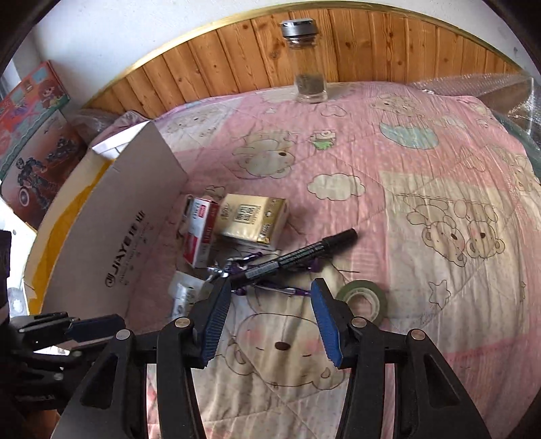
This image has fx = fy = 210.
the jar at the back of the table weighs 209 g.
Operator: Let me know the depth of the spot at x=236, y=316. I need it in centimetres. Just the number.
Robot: 18.3
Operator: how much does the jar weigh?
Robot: the jar weighs 209 g.
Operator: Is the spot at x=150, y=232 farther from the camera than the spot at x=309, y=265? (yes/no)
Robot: yes
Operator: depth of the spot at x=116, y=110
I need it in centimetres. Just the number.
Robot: 54.0
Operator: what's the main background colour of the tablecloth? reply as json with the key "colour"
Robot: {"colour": "pink"}
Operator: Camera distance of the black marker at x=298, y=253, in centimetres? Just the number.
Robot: 18.2
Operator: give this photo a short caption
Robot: a black gripper reaches towards a cluster of small items on a table with a cartoon sheep tablecloth.
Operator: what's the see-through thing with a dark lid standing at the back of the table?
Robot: it's a small jar with something dark inside.
